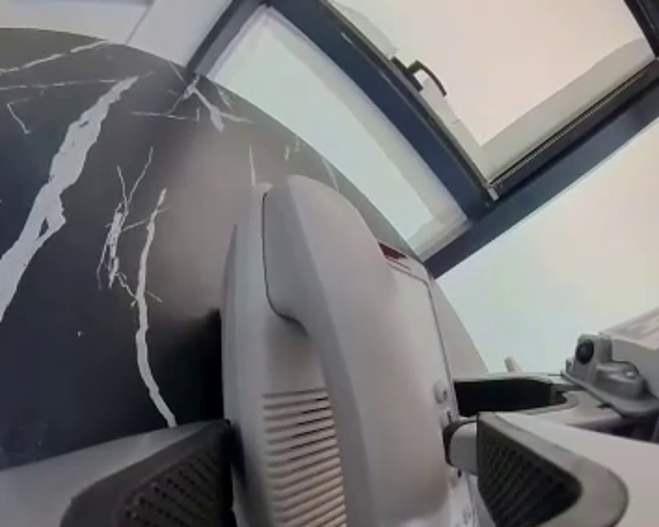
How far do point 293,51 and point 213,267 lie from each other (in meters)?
0.799

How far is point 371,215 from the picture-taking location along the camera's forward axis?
472 millimetres

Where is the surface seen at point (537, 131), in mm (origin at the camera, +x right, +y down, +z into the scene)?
(583, -395, 645)

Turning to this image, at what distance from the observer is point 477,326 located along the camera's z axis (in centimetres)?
97.7

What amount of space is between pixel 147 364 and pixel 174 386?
0.015 m

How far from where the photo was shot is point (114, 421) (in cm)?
8.8

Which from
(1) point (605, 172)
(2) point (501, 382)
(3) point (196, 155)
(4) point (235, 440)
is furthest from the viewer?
(1) point (605, 172)

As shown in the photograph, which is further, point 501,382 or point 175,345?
point 501,382

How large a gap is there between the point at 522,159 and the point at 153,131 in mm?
839

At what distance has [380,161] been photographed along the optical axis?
0.794 metres

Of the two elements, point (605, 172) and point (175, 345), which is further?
point (605, 172)

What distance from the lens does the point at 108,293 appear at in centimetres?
11.8

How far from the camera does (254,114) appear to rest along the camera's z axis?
0.380 m

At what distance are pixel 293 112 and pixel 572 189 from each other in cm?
88.7

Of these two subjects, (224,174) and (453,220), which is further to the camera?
(453,220)

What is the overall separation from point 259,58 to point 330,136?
0.317 m

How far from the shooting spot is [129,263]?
0.441 feet

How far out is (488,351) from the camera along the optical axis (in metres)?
1.020

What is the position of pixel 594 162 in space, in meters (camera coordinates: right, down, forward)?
(0.700, -0.289, 0.547)

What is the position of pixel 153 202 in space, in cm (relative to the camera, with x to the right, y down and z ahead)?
(-11.4, -4.1, 16.9)

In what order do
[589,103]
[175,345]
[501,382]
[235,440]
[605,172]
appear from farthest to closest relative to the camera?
[605,172], [589,103], [501,382], [175,345], [235,440]

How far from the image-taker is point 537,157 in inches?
24.47

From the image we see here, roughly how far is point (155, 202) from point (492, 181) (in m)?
0.813
